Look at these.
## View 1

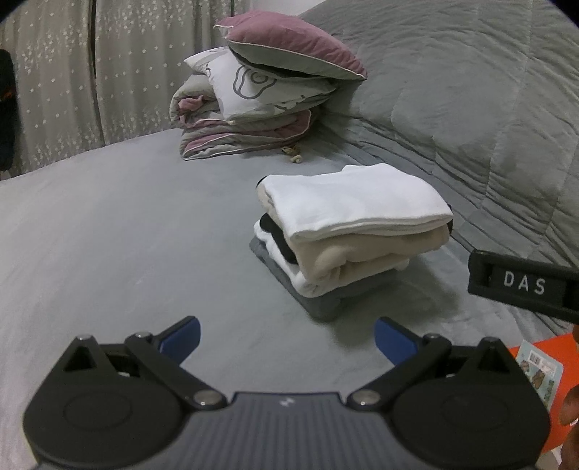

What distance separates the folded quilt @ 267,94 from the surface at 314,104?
6.4 in.
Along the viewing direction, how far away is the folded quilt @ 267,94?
27.7 in.
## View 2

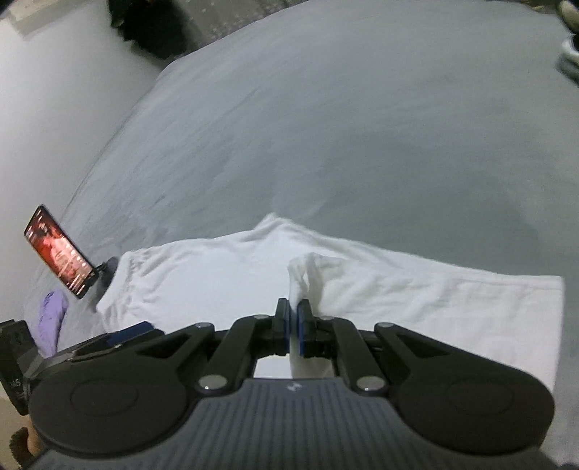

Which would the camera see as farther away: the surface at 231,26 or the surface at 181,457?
The surface at 231,26.
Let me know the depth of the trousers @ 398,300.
6.9 in.
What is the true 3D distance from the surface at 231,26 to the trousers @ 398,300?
101.2 in.
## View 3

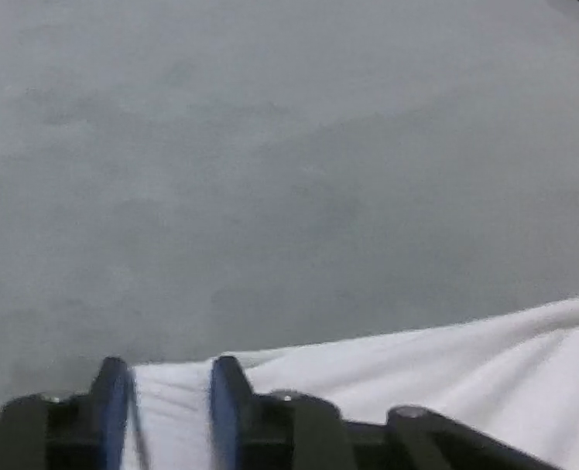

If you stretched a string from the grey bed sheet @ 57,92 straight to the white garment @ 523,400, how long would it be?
10.6 in.
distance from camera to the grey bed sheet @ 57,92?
11.4 in.
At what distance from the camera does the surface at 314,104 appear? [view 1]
30.5 in.
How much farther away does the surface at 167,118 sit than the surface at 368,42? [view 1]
51.8 in.
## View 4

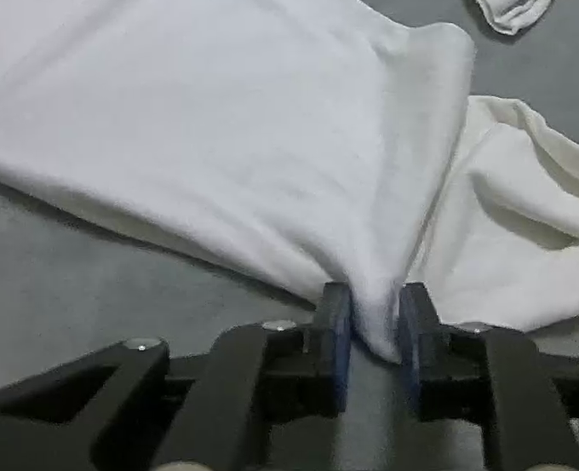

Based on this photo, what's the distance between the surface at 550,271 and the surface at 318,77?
4.0 in.
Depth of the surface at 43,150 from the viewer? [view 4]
7.4 in.
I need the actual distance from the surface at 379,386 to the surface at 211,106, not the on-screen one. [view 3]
7.5 in.
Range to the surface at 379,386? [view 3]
6.7 in.
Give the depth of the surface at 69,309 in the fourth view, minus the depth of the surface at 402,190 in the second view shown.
-2.2 in.
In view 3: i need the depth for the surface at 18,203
8.4 in.
